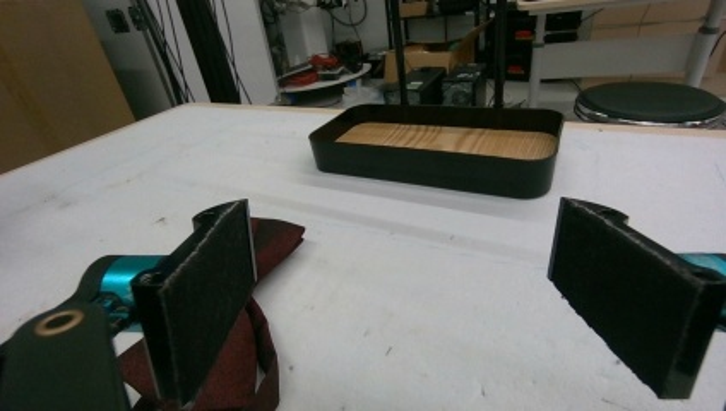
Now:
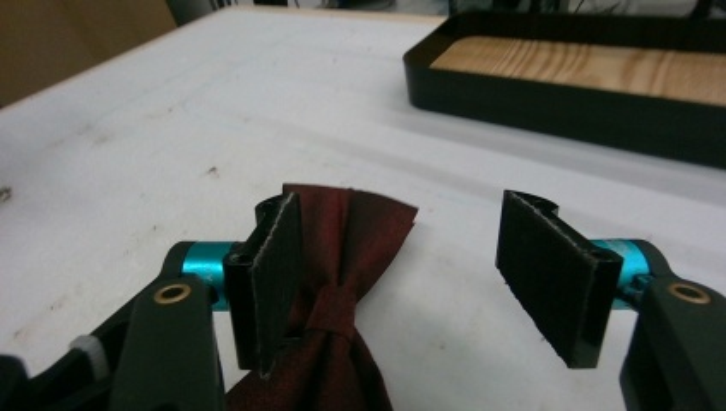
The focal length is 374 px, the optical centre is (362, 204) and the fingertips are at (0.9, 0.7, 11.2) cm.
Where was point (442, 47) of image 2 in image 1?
[343, 129]
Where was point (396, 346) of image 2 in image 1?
[282, 310]
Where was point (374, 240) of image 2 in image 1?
[270, 244]
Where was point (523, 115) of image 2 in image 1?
[388, 170]
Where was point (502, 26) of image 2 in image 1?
[385, 115]
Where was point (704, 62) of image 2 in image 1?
[505, 135]
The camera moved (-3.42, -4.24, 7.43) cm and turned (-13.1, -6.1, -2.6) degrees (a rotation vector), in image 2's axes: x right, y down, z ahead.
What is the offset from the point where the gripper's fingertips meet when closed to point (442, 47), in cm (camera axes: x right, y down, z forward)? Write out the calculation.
Match in image 1: (343, 129)
Lens distortion: small
Corrected for the turn = (343, 129) rotated by (13.1, 6.1, 2.6) degrees = (389, 34)
Shift in x = 389 - 442 = -53 px
Pixels from centre = 389 - 362 = 27 px
Depth = (focal length * move right - pixels from centre * move ahead) / shift = (374 * (-3.42) - 27 * 7.43) / (-53) = (-1279.08 - 200.61) / (-53) = -1479.69 / (-53) = 27.9 cm
Right of the camera: about 6.0 cm
Down from the camera: about -11.9 cm
Offset = (right, down, depth) - fingertips = (6.0, -11.9, 27.9) - (0.9, 0.7, 11.2) = (5.1, -12.6, 16.7) cm
If I closed now, would that point be between the fingertips? no
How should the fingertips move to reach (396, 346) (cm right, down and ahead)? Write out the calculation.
Match in image 1: (282, 310)
Lens distortion: small
Corrected for the turn = (282, 310) rotated by (13.1, 6.1, 2.6) degrees = (323, 218)
Shift in y = 218 - 346 = -128 px
Pixels from centre = 218 - 204 = 14 px
Depth = (focal length * move down - pixels from centre * move ahead) / shift = (374 * (-4.24) - 14 * 7.43) / (-128) = (-1585.76 - 104.02) / (-128) = -1689.78 / (-128) = 13.2 cm
Right of the camera = (x - centre x) * depth / focal length = (396 - 362) * 13.2 / 374 = 1.2 cm
Down from the camera = (y - centre y) * depth / focal length = (346 - 204) * 13.2 / 374 = 5.0 cm
Offset = (right, down, depth) - fingertips = (1.2, 5.0, 13.2) - (0.9, 0.7, 11.2) = (0.3, 4.3, 2.0) cm
If I closed now, would that point be between the fingertips? no
